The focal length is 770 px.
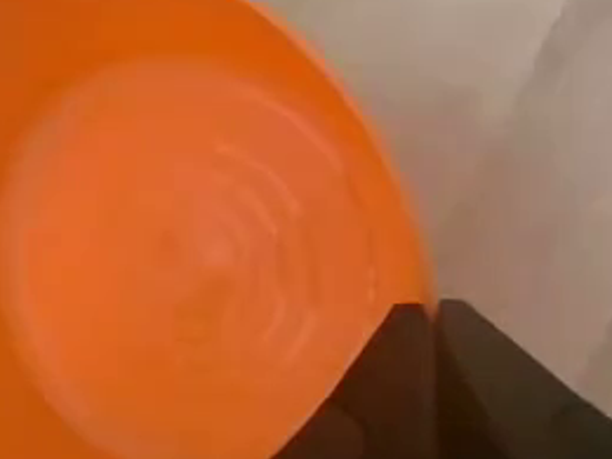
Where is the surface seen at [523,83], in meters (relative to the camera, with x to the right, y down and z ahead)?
(0.053, -0.035, 0.181)

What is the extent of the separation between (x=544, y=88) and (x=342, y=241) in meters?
0.076

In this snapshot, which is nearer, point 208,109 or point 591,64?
point 208,109

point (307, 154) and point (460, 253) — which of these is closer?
point (307, 154)

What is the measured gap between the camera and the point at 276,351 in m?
0.142

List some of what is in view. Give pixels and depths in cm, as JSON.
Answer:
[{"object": "plain orange mini bowl", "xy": [102, 224], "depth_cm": 15.0}]

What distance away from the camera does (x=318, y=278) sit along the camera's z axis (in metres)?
0.139

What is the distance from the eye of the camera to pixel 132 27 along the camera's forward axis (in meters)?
0.133

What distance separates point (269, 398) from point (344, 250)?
0.103 ft

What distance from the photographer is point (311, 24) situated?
195 millimetres

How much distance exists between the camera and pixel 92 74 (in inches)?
5.64

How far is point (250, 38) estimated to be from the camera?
123 mm

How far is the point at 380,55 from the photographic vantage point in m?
0.191

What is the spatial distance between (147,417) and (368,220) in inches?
2.30

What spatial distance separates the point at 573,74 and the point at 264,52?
0.087m

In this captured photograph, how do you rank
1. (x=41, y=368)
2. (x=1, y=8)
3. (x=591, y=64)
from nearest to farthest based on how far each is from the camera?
(x=1, y=8), (x=41, y=368), (x=591, y=64)

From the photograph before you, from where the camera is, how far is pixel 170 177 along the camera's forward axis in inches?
5.69

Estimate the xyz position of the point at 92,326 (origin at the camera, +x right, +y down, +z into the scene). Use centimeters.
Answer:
(-4.1, 1.9, 15.2)
